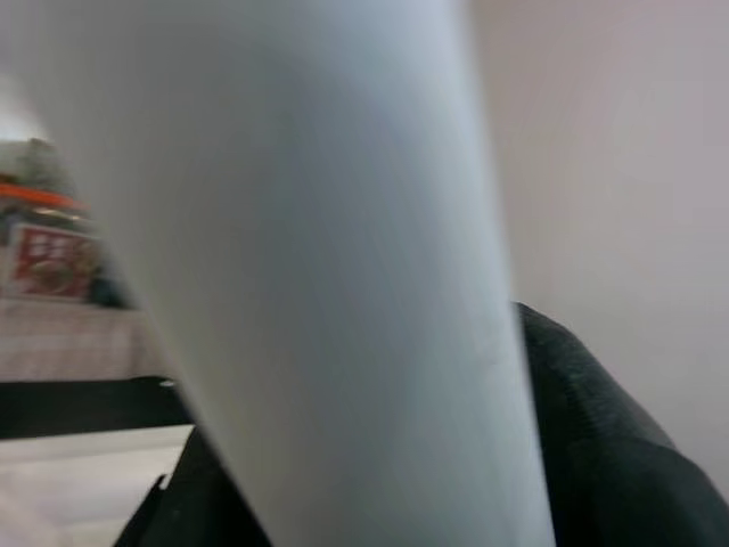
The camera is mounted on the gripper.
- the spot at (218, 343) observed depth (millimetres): 68
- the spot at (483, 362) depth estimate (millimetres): 69
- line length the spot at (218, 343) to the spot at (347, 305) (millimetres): 20
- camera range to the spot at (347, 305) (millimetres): 64
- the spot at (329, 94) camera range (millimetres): 63
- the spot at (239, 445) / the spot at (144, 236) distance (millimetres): 35
